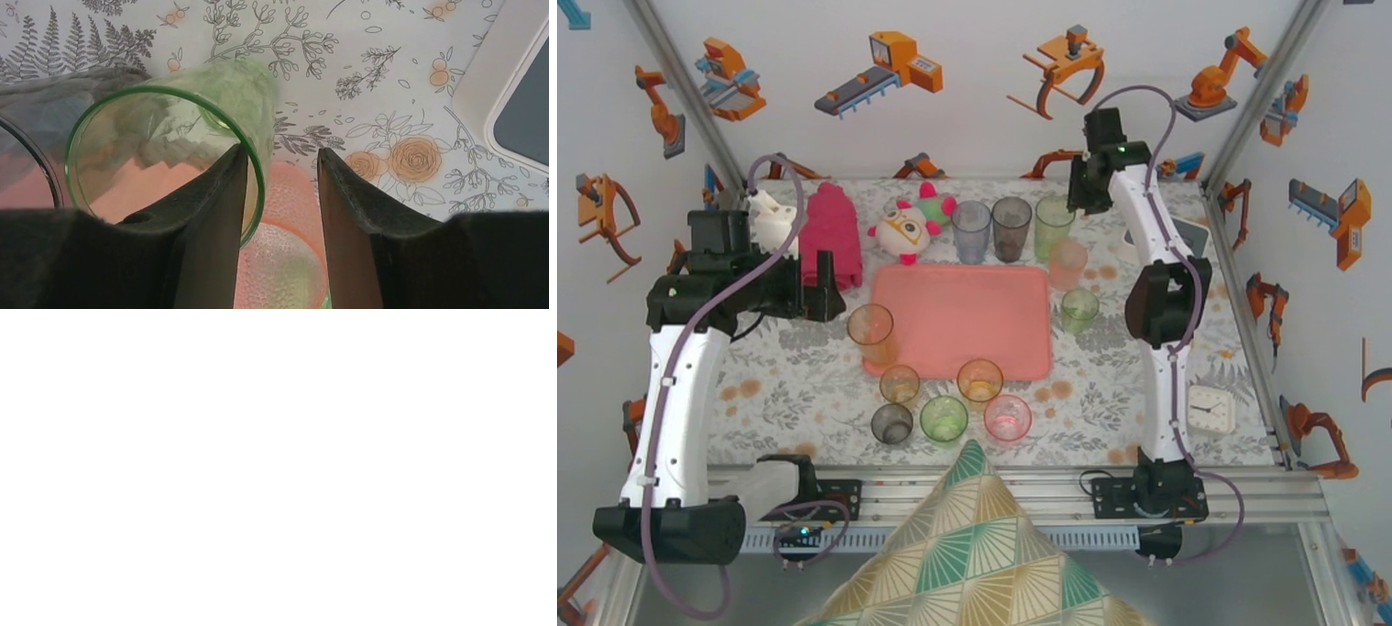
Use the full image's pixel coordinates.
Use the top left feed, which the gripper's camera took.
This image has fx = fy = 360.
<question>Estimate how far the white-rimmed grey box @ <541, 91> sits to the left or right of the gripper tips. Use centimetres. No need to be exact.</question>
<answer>Right by 14 centimetres.</answer>
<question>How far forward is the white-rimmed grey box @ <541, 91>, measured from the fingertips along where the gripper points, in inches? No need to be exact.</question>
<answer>Roughly 2 inches.</answer>
